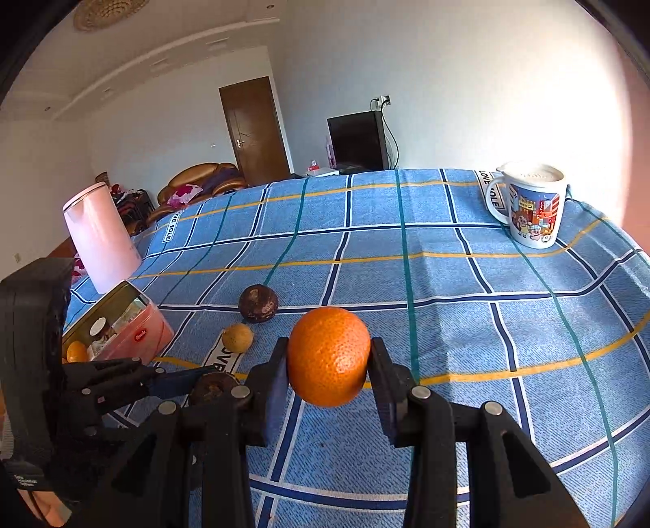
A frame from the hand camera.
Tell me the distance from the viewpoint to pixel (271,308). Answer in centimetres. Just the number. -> 22.6
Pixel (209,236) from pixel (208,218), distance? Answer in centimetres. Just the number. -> 4.7
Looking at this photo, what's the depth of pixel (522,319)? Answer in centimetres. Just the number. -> 16.6
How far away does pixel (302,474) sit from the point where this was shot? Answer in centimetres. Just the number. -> 11.2
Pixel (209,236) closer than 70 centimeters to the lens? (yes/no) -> yes
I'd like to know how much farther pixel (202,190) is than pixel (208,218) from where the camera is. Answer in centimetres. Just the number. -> 264.6
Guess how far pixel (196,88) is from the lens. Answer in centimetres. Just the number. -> 279.5
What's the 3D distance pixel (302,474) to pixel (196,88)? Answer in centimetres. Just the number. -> 477.9
